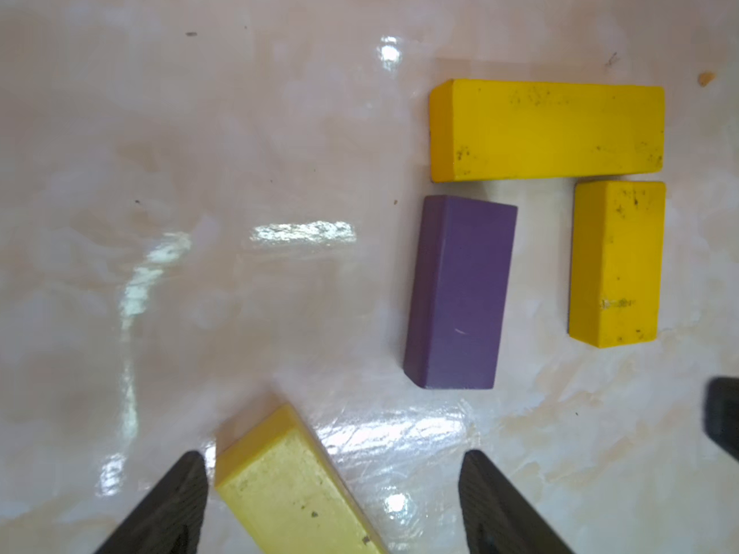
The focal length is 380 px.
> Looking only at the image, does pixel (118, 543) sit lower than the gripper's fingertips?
Yes.
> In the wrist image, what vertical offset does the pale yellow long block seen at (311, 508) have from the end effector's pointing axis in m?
Down 0.032 m.
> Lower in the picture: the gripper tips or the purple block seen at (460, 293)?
The gripper tips.
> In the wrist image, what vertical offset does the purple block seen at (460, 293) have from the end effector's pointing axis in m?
Up 0.020 m.
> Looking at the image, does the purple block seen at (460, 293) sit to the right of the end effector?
Yes.
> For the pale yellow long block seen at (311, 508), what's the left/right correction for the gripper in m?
Left 0.008 m.
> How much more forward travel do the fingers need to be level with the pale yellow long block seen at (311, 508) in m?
0.010 m.
